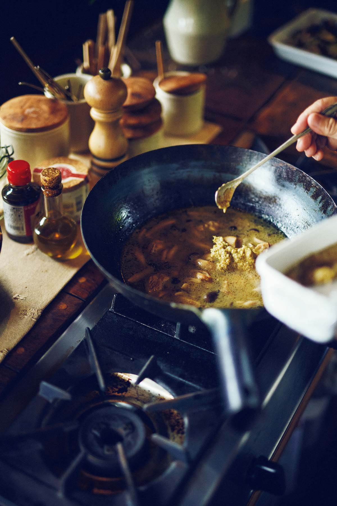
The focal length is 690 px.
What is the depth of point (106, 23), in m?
1.398
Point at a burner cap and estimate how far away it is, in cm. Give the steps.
Position in the image: (110, 434)
Edge pixels: (82, 450), (142, 422)
Apparent span = sqrt((142 - 82)**2 + (450 - 422)**2) = 66 px
Actual span ~ 8.7 cm
Depth = focal length * actual span / apparent span = 690 * 8.7 / 66 = 91.0 cm
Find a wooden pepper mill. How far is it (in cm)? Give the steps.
Position in the image: (106, 122)
Edge pixels: (106, 68), (106, 172)
Apparent span = 172 - 68 = 104 px
Actual span ~ 18.3 cm
Depth = focal length * actual span / apparent span = 690 * 18.3 / 104 = 121.4 cm
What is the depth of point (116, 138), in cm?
124.4
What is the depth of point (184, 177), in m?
1.208
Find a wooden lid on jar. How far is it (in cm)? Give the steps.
Position in the image: (66, 171)
Edge pixels: (34, 167), (87, 175)
Apparent span = sqrt((87 - 34)**2 + (175 - 167)**2) = 54 px
Actual span ~ 9.2 cm
Depth = focal length * actual span / apparent span = 690 * 9.2 / 54 = 117.6 cm
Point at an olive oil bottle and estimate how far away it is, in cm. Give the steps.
Position in the image: (54, 219)
Edge pixels: (50, 167), (57, 258)
Apparent span = sqrt((57 - 50)**2 + (258 - 167)**2) = 91 px
Actual span ~ 14.9 cm
Depth = focal length * actual span / apparent span = 690 * 14.9 / 91 = 113.0 cm
